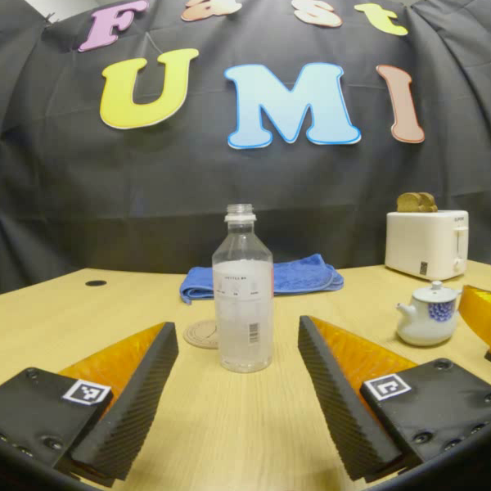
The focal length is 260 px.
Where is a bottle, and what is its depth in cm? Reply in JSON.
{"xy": [240, 256], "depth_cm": 24.4}
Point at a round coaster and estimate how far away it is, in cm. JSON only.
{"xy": [200, 334], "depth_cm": 34.9}
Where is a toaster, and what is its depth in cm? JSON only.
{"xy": [426, 236], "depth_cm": 45.8}
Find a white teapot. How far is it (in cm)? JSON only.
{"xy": [426, 328], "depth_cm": 21.5}
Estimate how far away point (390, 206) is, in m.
0.663
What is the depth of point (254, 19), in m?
0.718
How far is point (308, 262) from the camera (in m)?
0.656
